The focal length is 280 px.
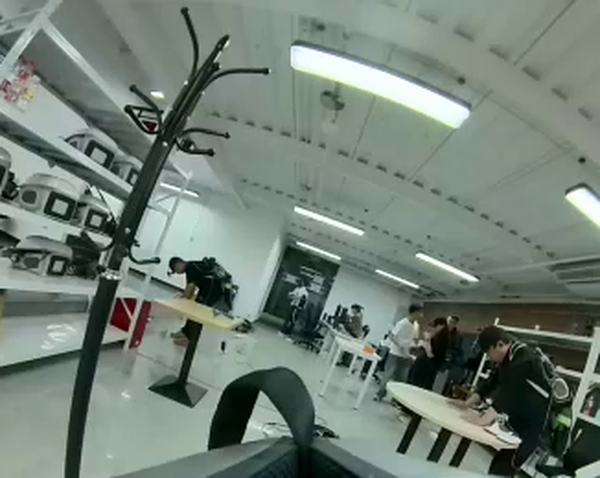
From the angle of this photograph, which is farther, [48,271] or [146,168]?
[48,271]

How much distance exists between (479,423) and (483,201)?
2427 millimetres

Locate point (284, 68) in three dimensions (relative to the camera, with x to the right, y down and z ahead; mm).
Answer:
(-129, -1505, 2361)

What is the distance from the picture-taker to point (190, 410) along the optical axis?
5.607 ft

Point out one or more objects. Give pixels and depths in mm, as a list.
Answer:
- rack pole [103, 307]: 594 mm

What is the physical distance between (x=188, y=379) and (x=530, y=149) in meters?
3.609

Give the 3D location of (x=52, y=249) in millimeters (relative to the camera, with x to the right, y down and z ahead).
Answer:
(-1644, -18, 1506)

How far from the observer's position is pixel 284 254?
5712 mm

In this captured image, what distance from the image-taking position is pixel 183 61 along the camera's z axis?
8.484 feet

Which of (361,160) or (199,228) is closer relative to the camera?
(361,160)

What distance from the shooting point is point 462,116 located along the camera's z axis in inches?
62.61

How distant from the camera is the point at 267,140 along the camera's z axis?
3464 mm

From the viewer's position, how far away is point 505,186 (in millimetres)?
2478

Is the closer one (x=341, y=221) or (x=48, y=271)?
(x=48, y=271)

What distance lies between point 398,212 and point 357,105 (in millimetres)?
2103

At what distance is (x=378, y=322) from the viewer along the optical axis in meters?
5.456

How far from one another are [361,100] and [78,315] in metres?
3.310

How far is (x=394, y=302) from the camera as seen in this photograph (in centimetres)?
546.7
